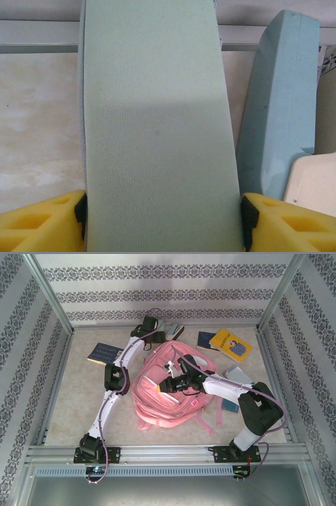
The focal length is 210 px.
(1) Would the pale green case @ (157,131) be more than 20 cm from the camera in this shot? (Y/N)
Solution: N
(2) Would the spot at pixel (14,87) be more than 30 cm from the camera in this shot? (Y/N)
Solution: N
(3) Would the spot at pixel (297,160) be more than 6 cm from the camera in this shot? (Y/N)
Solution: Y
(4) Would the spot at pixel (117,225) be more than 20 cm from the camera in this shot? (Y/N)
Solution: N
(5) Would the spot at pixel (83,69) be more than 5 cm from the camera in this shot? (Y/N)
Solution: Y
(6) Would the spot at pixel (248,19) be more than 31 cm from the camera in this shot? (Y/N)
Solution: N
